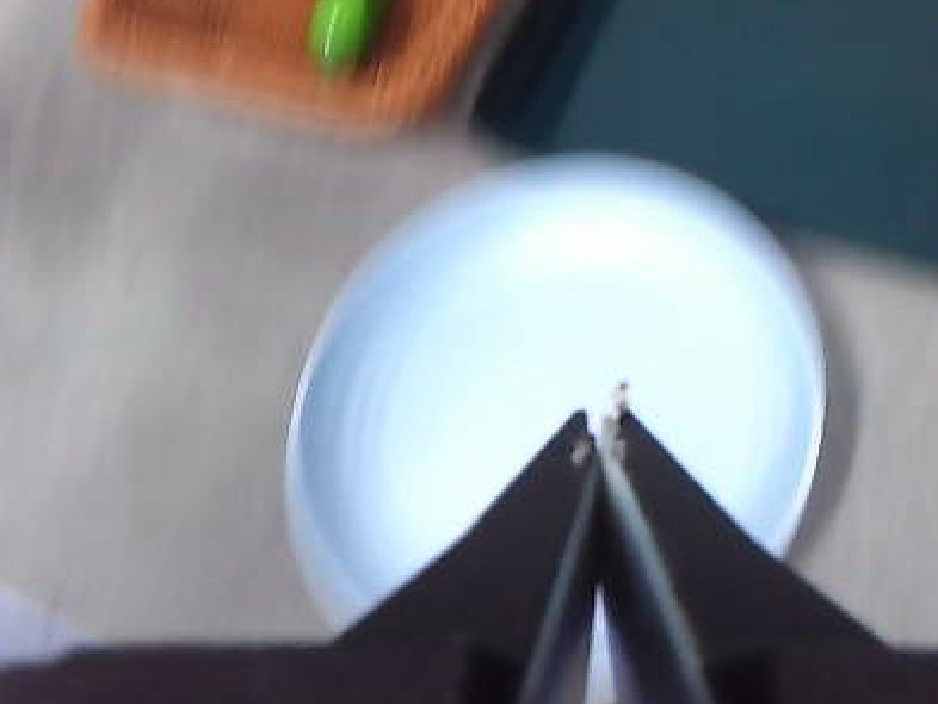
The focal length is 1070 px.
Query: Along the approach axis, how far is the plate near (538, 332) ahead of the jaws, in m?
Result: 0.272 m.
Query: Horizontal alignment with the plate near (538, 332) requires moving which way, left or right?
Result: Left.
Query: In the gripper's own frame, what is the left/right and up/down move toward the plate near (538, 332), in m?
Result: Left 0.025 m and down 0.122 m.
